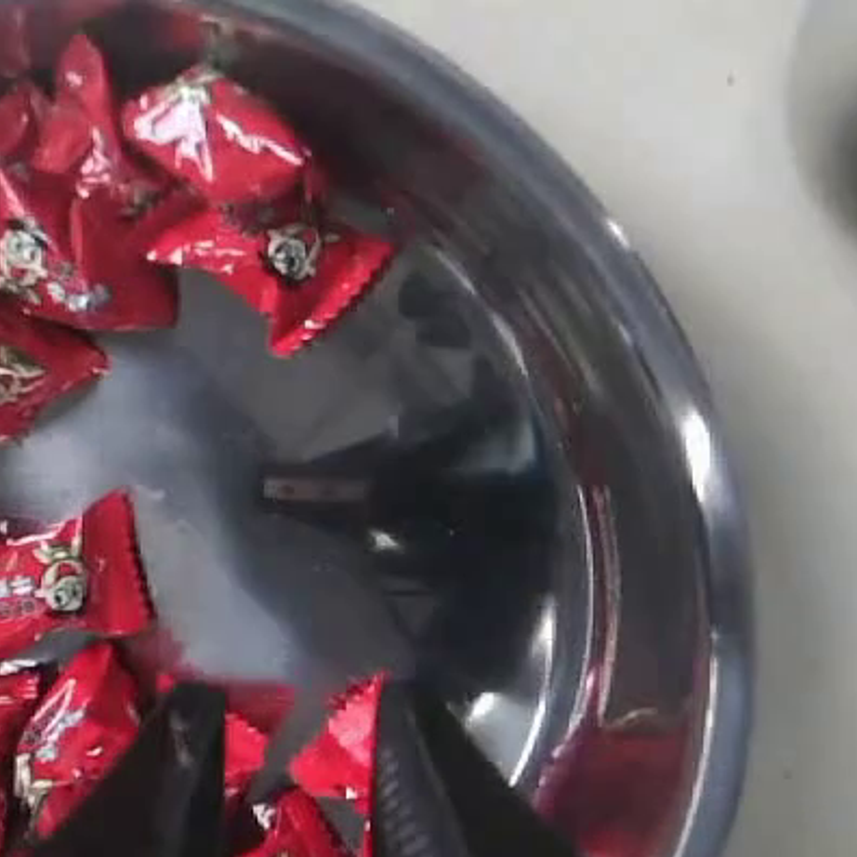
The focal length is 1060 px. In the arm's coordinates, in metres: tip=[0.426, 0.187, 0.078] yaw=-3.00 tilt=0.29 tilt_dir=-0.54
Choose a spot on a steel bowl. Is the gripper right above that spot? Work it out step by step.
Steel bowl: at (568, 596)
Spot straight below the gripper: (405, 557)
Offset right in the picture ≈ 0.032 m
Offset up in the picture ≈ -0.005 m
Picture right, in the arm's axes = (cos(yaw), sin(yaw)) = (cos(-3.00), sin(-3.00)) = (-0.990, -0.141)
Picture up, in the arm's axes = (-sin(yaw), cos(yaw)) = (0.141, -0.990)
Move = offset right × picture right + offset up × picture up = 0.032 × (-0.990, -0.141) + (-0.005) × (0.141, -0.990) = (-0.032, 0.000) m
Goal = tip + move = (0.426, 0.187) + (-0.032, 0.000) = (0.394, 0.187) m
Distance to move = √((-0.032)² + 0.000²) = 0.032 m
Lined up (within 0.02 m)? 0.032 ≥ 0.02, so no
